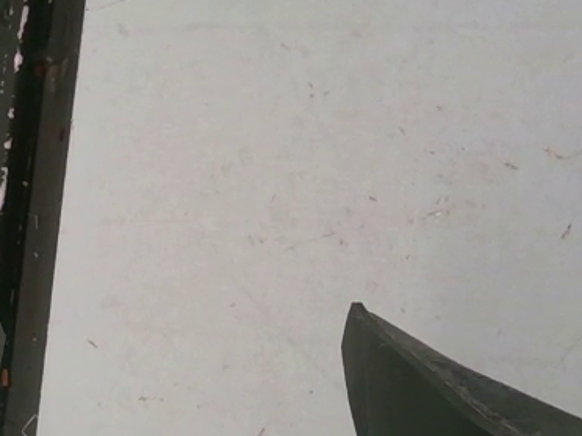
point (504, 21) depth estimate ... 34 centimetres
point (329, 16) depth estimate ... 35 centimetres
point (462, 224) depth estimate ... 33 centimetres
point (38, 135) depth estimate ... 36 centimetres
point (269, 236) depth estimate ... 33 centimetres
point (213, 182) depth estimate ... 34 centimetres
